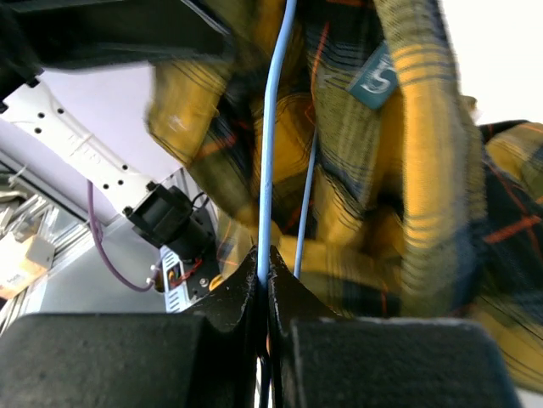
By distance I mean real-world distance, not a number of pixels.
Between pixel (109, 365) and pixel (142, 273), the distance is 25 inches.
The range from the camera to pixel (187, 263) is 22 inches.
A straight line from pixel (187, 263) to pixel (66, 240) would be 21 inches long.
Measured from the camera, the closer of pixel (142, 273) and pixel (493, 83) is pixel (493, 83).
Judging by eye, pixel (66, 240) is 35 inches from the camera.
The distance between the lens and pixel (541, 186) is 12 inches.
